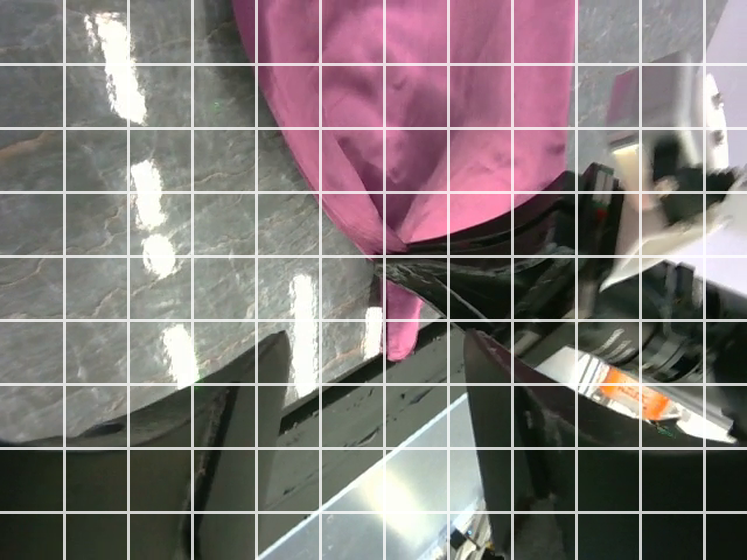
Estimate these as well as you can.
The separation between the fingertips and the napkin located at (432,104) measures 17 centimetres.
